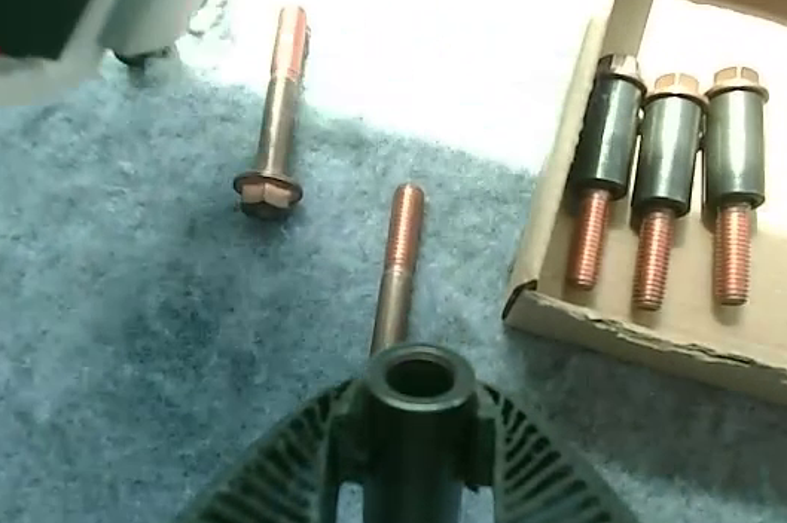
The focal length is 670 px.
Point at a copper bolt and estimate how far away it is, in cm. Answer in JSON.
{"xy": [655, 238], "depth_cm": 20.5}
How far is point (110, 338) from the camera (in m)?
0.198
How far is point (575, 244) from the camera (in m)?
0.206
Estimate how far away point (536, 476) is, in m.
0.100
